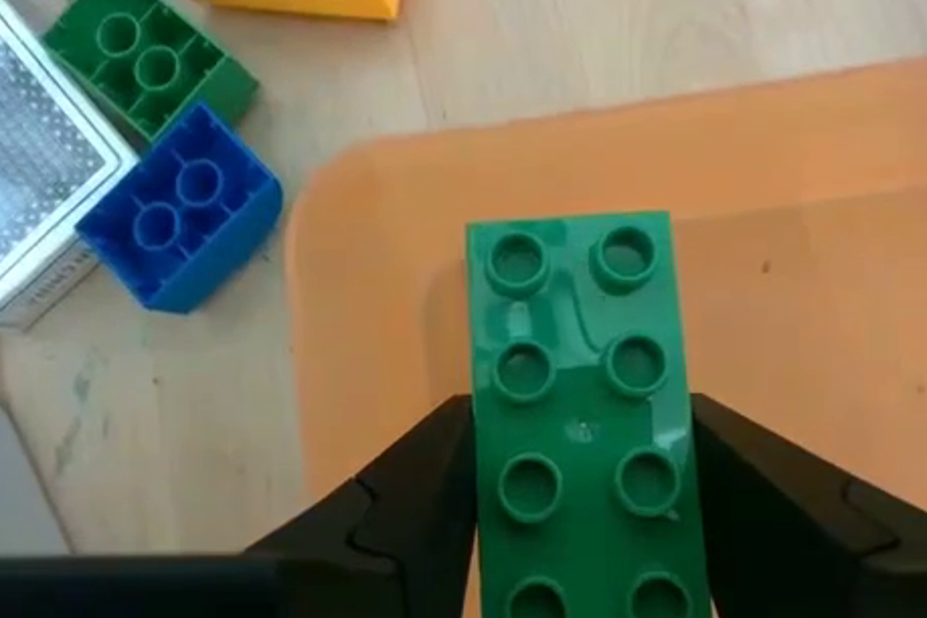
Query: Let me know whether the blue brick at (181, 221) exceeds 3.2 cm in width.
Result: Yes.
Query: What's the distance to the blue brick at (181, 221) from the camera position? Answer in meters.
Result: It's roughly 0.166 m from the lens.
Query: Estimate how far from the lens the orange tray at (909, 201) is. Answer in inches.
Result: 6.8 in.
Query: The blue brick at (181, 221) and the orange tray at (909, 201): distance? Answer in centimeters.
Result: Roughly 19.1 cm in a straight line.
